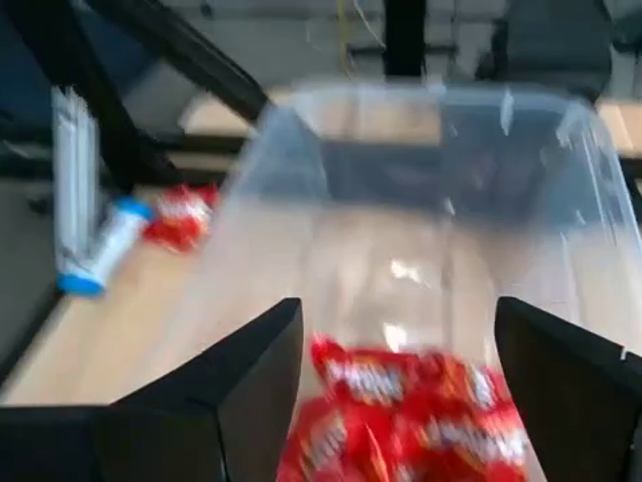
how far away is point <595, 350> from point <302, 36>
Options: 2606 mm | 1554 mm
2606 mm
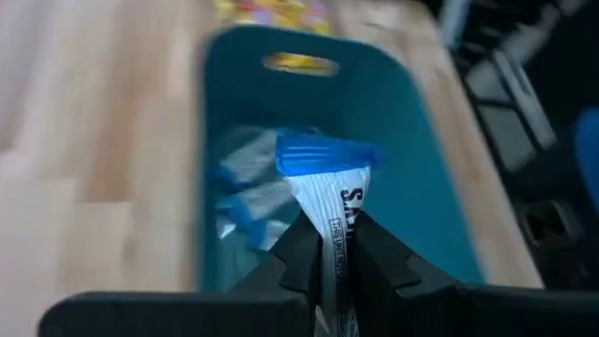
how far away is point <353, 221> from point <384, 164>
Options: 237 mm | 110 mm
237 mm
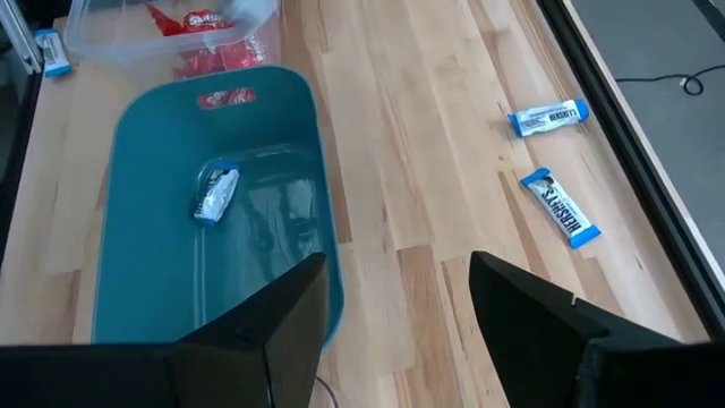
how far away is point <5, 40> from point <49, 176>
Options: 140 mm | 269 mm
269 mm
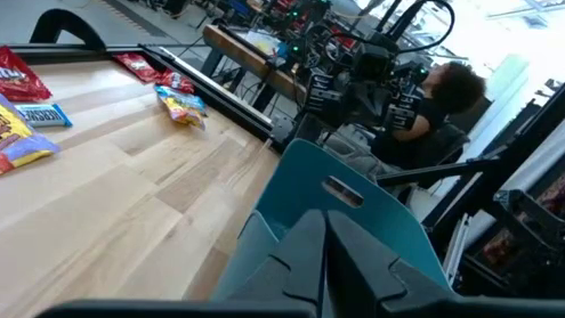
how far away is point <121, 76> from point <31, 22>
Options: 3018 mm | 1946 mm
3018 mm
